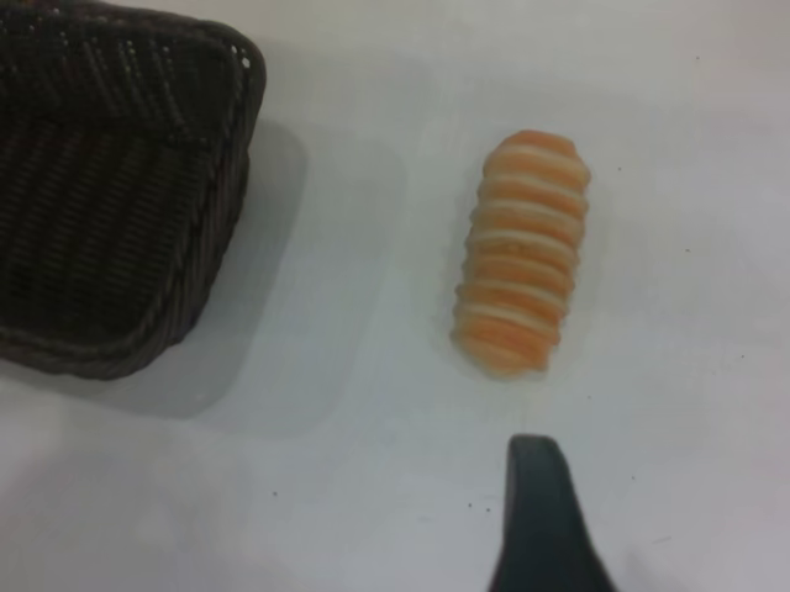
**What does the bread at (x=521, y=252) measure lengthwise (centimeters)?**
About 14.8 centimeters.

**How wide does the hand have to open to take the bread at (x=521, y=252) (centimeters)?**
About 6.3 centimeters.

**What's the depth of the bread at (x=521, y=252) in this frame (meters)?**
About 0.410 meters.

